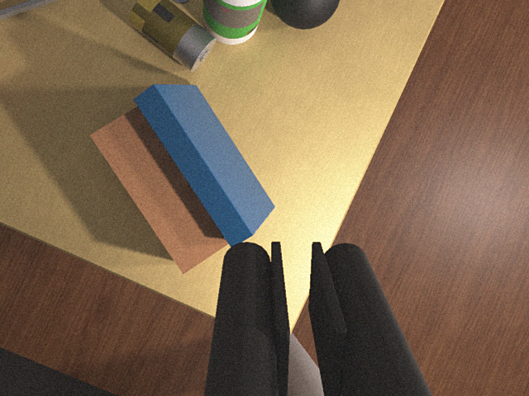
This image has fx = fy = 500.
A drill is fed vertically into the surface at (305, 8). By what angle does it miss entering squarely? 49°.
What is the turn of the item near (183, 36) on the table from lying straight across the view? 37°.
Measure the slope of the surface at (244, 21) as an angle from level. 90°.
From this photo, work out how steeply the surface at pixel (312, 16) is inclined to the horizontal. 63°.
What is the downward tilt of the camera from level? 82°.
